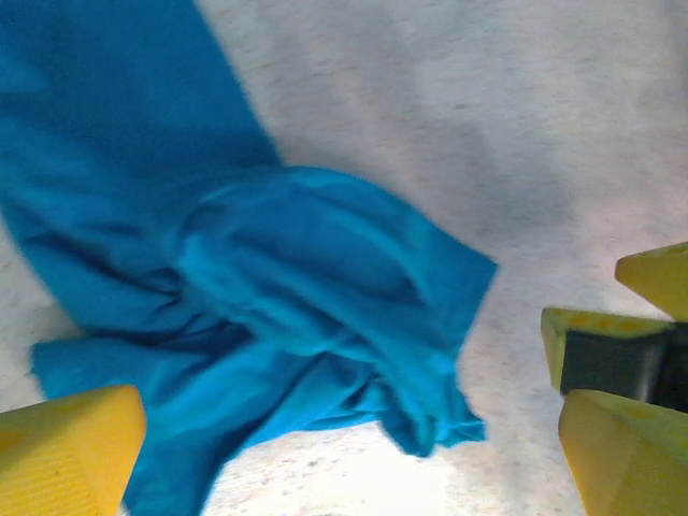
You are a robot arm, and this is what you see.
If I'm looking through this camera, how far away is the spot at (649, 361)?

Maybe 153 mm.

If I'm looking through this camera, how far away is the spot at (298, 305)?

Maybe 197 mm.

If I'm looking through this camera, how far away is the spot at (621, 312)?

Maybe 359 mm.

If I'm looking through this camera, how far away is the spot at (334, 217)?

Maybe 227 mm.

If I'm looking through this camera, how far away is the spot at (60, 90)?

Maybe 223 mm.

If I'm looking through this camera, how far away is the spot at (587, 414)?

Maybe 83 mm.

